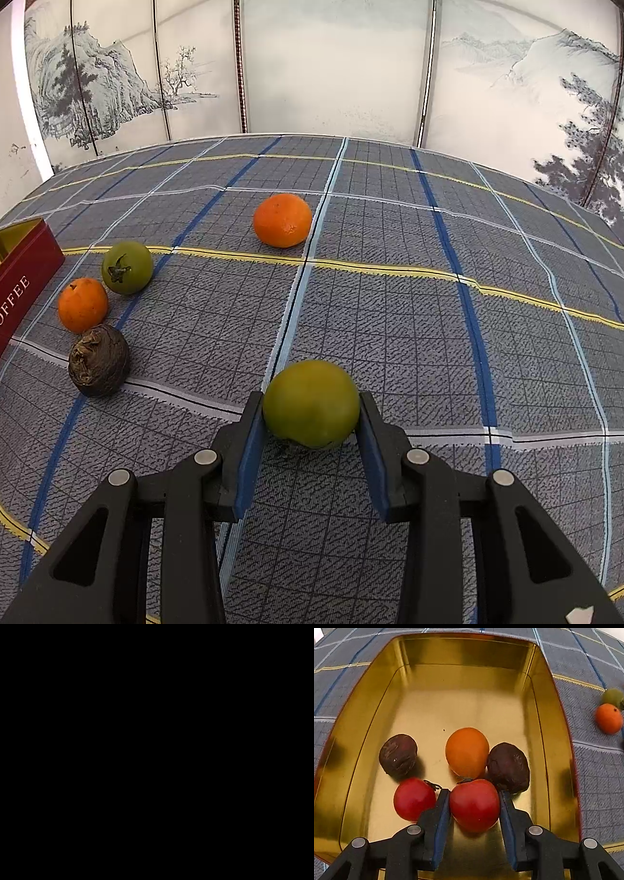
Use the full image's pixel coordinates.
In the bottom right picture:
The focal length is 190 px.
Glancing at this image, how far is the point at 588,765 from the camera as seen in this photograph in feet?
0.525

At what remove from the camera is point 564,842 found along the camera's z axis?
0.229 ft

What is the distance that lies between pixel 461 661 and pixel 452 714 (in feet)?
0.268

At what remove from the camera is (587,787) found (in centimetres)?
15.0

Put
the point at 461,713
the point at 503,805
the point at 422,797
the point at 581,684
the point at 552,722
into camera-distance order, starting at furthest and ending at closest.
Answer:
1. the point at 581,684
2. the point at 461,713
3. the point at 552,722
4. the point at 422,797
5. the point at 503,805

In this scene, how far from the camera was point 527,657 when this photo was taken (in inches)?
7.54

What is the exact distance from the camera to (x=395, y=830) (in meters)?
0.132

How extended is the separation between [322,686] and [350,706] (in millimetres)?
162

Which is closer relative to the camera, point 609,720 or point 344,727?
point 344,727

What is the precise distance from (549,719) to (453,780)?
100 mm

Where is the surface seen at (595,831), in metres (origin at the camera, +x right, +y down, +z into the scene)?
(0.114, 0.072, 0.130)

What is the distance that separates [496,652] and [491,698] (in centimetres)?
6.0

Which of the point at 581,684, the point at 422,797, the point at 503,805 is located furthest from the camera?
the point at 581,684

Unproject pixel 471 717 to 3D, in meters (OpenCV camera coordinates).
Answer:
(0.002, -0.036, 0.183)

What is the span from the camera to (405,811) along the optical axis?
0.385 feet

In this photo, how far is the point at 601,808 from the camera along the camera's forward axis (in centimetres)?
14.0

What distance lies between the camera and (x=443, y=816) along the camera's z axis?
3.65 inches

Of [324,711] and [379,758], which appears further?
[324,711]

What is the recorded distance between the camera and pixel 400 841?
0.224 feet

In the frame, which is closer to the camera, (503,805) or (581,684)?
(503,805)

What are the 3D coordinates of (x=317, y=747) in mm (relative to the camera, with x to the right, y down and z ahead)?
(-175, -5, 162)

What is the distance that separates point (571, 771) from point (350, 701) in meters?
0.180

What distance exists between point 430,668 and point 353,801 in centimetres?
17.8
